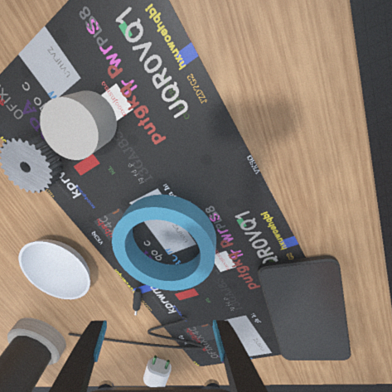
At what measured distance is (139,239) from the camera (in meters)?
0.279

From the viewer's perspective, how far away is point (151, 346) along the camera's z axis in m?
0.375

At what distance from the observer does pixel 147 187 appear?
24.7 centimetres

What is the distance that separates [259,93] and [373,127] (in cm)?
105.4

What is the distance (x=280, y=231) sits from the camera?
25.3 cm

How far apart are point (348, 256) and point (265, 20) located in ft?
0.700

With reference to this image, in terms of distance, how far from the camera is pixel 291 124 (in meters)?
0.208

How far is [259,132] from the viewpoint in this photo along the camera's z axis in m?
0.213

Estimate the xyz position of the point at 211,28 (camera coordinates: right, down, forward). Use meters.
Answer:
(0.010, -0.116, 0.183)

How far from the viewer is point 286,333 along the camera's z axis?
1.004ft

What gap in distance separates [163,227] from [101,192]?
0.238ft

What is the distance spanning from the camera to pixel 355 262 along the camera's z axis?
0.857ft

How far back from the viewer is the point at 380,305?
0.282 meters

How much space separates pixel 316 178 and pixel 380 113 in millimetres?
1011

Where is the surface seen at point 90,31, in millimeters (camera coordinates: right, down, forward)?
(-80, -124, 188)

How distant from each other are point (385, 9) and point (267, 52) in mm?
997

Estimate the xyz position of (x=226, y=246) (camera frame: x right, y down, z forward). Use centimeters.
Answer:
(3.0, 5.1, 26.9)
